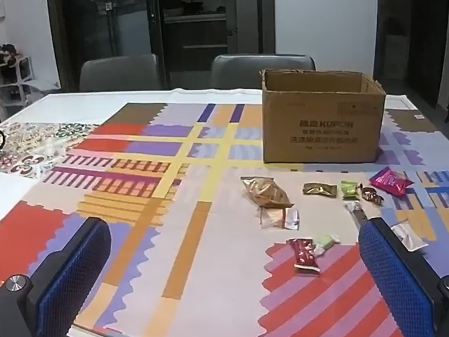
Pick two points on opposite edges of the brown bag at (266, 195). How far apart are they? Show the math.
Actual span ≈ 5.1 cm
Edge pixels: (266, 177), (266, 208)
Span in pixels = 208 - 177 = 31 px
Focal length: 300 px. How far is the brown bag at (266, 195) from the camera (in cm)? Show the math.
Depth = focal length * actual span / span in pixels = 300 * 5.1 / 31 = 49.4 cm
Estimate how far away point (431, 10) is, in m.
2.586
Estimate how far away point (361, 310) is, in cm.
28.8
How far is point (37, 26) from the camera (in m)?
1.803
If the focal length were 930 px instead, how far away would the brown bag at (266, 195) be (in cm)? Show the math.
Depth = focal length * actual span / span in pixels = 930 * 5.1 / 31 = 153.0 cm
